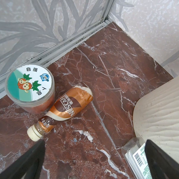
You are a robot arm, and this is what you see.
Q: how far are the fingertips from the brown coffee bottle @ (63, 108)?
Approx. 15 centimeters
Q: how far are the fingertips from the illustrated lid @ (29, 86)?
Approx. 17 centimeters
